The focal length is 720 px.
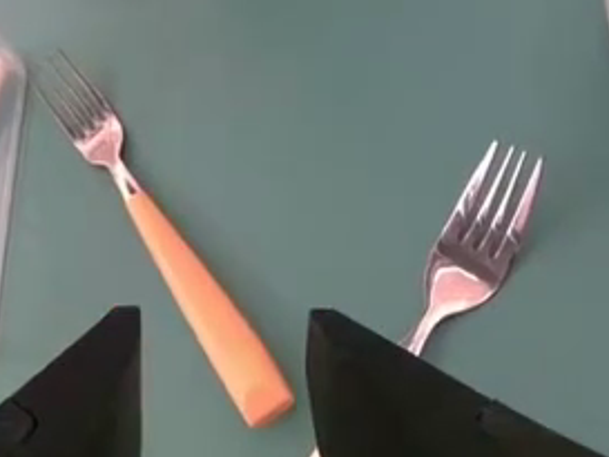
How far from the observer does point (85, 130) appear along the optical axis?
12.74 inches

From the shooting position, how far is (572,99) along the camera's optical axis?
261mm

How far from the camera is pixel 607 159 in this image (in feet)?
0.823

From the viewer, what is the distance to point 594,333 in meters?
0.235

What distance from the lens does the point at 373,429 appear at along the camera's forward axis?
0.083m

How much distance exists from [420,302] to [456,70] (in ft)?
0.287

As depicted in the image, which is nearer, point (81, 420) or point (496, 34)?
point (81, 420)

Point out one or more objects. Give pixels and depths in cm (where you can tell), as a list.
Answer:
- tan-handled fork (188,259): 27.6 cm
- white-handled fork (420,339)

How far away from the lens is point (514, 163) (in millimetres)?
259

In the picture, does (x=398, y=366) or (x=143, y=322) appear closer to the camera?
(x=398, y=366)

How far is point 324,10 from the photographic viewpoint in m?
0.305

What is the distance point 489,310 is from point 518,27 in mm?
104

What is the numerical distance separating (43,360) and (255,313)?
97 mm

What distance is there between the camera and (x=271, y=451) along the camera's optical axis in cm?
25.1

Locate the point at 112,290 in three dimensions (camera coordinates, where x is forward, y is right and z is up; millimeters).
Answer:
(293, -80, -26)

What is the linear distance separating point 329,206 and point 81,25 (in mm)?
170

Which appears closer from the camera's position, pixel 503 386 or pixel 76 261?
pixel 503 386

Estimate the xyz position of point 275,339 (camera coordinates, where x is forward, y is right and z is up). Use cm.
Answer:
(26.4, -1.1, -4.0)
